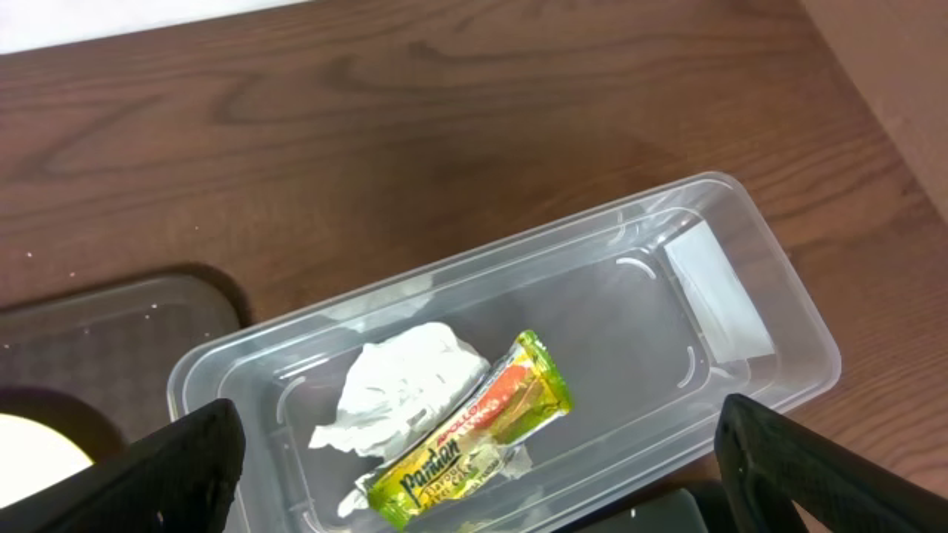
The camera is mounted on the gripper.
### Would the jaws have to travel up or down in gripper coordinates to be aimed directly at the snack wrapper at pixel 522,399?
Down.

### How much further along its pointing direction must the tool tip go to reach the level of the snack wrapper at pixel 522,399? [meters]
0.152 meters.

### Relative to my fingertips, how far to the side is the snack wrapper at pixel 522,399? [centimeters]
3.0 centimeters right.

